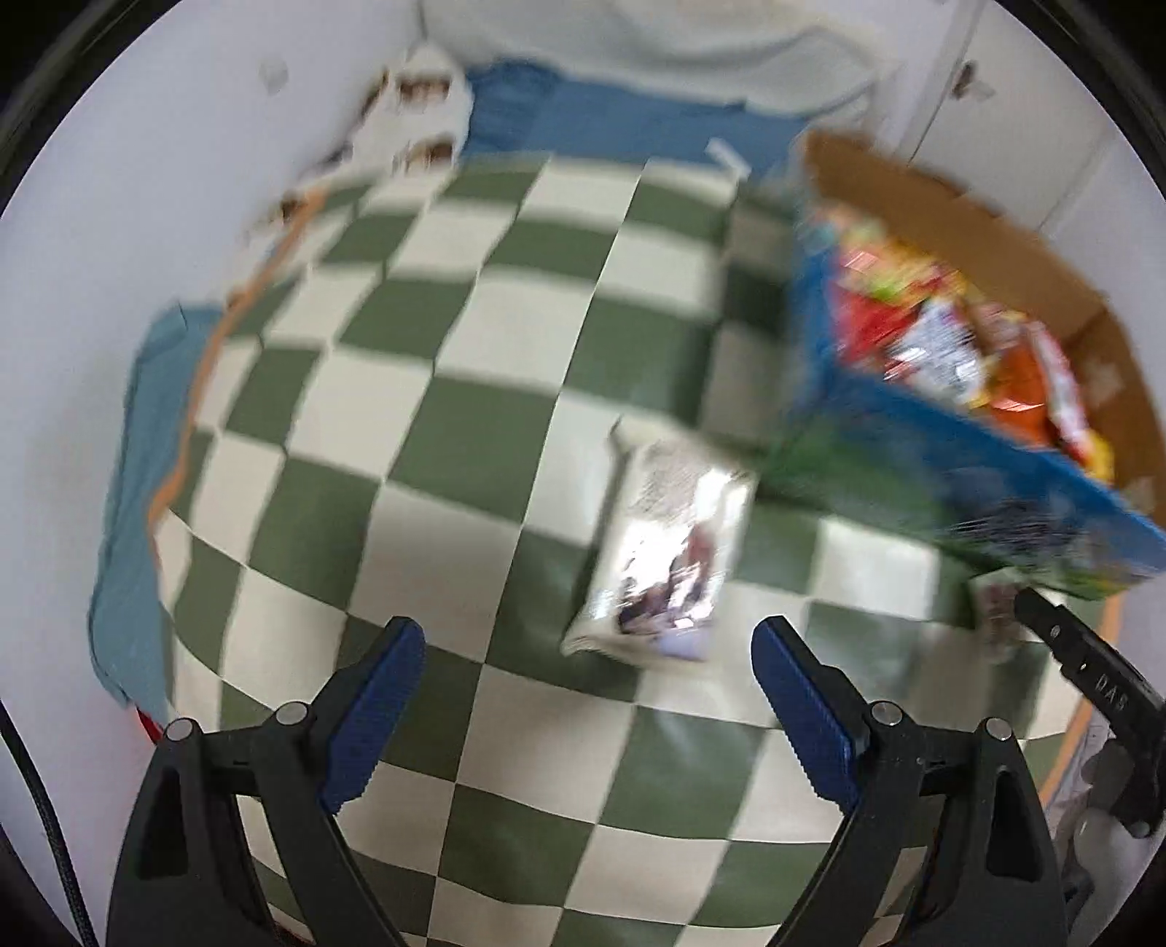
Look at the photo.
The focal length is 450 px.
The real-world length of the silver snack packet at pixel <667, 562> comes to approximately 0.111 meters.
Edge to edge, the silver snack packet at pixel <667, 562> spans 0.068 meters.
The green-and-white checked cloth at pixel <452, 409> has a depth from the camera of 0.240 meters.
From the camera's viewpoint, the farther of the blue sheet at pixel <620, 117> and the silver snack packet at pixel <667, 562> is the blue sheet.
